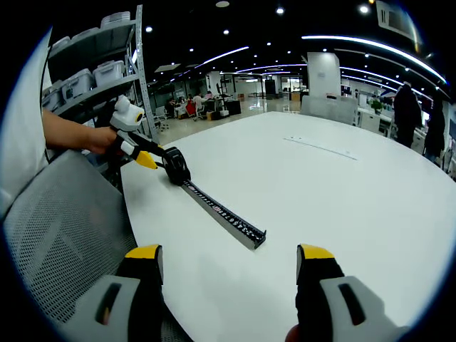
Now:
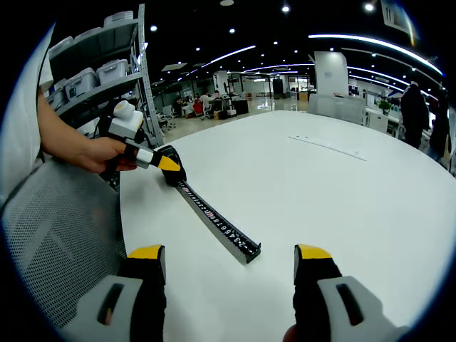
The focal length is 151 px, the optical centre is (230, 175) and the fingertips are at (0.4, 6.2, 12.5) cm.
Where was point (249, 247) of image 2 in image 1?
[256, 235]
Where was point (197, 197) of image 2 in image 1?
[203, 194]
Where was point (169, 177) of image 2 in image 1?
[174, 177]
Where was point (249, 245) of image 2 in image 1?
[255, 233]
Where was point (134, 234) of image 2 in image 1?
[144, 231]
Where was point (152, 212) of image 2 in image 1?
[160, 210]
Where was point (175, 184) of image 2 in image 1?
[181, 183]
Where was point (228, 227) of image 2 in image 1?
[235, 219]
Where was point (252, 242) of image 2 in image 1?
[258, 230]
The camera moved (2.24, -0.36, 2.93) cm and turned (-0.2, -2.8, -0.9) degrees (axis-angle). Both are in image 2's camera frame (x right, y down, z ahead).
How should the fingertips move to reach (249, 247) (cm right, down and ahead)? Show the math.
Same point in image 1: (256, 235)
Lens distortion: small
With the camera's turn undone = (256, 235) rotated by (0.2, 2.8, 0.9) degrees = (263, 235)
Disparity in x = 263 − 249 = 14 px
Pixels from centre = 263 − 230 = 33 px
Depth = (focal length × move right − pixels from centre × move ahead) / disparity = (151 × 2.24 − 33 × 2.93) / 14 = (338.24 − 96.69) / 14 = 241.55 / 14 = 17.3 cm
Right of the camera ≈ 2.4 cm
Down from the camera ≈ 9.1 cm
Offset = (right, down, depth) − fingertips = (2.4, 9.1, 17.3) − (0.4, 6.2, 12.5) = (2.0, 2.9, 4.8) cm
Would closing now pinch that exact spot? no
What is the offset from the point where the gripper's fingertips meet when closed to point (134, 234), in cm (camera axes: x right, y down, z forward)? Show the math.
Same point in image 1: (144, 231)
Lens distortion: too large to triangulate
Estimated depth ≈ 22.2 cm
Right of the camera ≈ -17.8 cm
Down from the camera ≈ 10.7 cm
Offset = (right, down, depth) − fingertips = (-17.8, 10.7, 22.2) − (0.4, 6.2, 12.5) = (-18.2, 4.5, 9.7) cm
Would closing now pinch that exact spot? no
